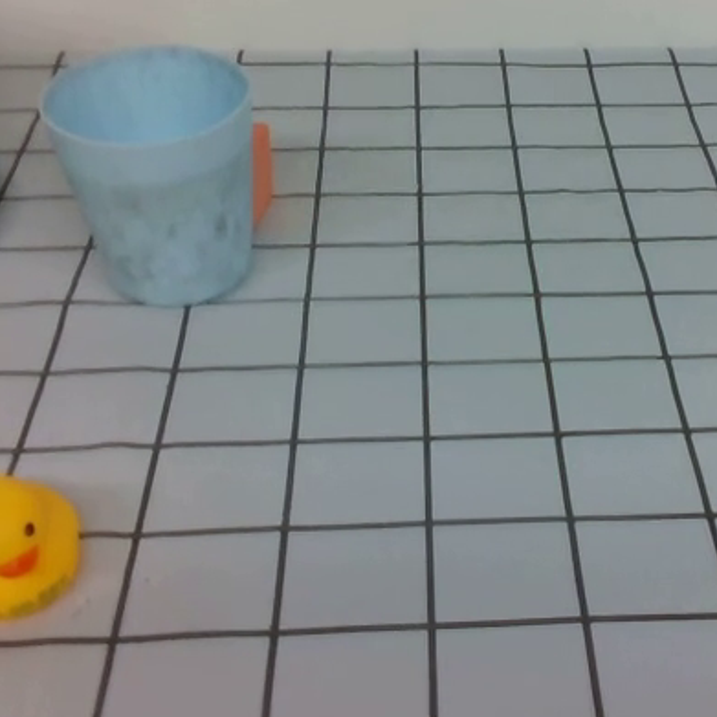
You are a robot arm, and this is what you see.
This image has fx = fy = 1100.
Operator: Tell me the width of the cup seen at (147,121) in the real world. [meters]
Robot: 0.065m
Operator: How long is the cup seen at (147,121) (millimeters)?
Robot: 102mm
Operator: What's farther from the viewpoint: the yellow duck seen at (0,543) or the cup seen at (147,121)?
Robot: the cup
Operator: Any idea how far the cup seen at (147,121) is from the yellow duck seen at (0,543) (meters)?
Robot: 0.201m
